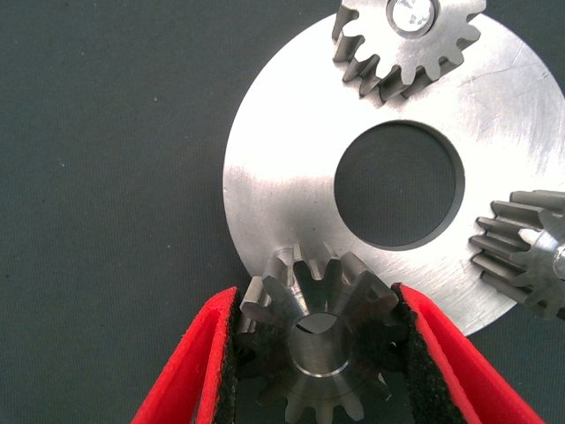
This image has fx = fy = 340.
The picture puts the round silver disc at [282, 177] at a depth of 131 millimeters.
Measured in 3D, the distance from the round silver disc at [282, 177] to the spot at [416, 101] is 57 millimeters.
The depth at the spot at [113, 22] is 131 millimeters.
